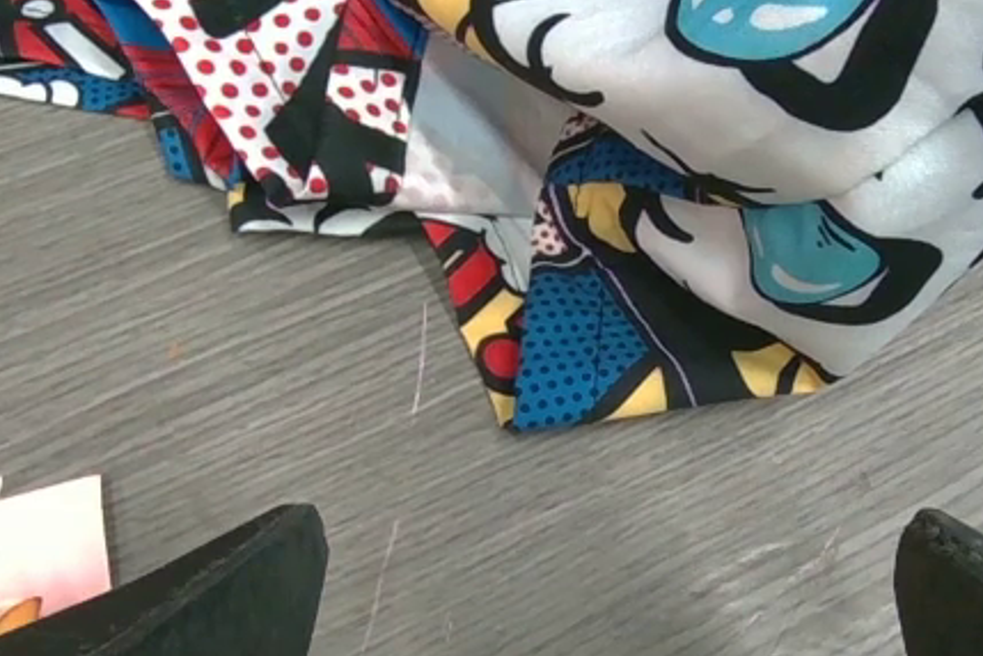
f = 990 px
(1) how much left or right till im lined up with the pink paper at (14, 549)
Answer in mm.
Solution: Left 117 mm.
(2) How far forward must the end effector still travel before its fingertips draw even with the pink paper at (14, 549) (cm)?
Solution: 2.2 cm.
